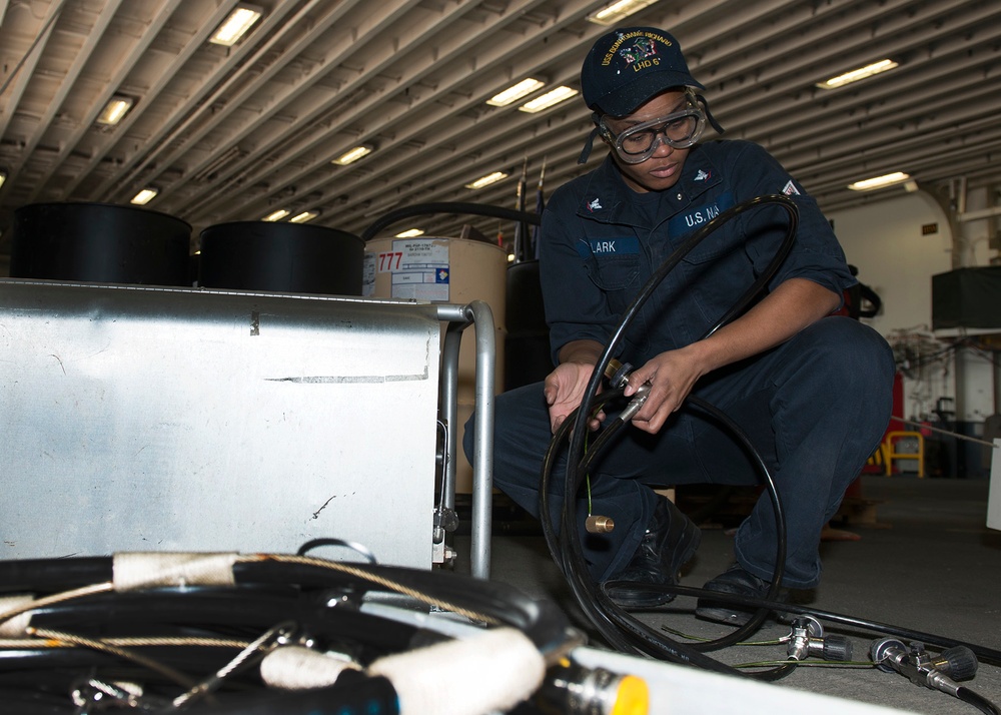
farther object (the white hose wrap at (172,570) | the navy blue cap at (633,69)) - the navy blue cap
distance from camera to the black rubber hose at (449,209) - 3.94 m
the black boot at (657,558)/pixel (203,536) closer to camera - pixel (203,536)
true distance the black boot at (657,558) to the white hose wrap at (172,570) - 1.34 m
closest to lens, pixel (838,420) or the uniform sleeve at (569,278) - pixel (838,420)
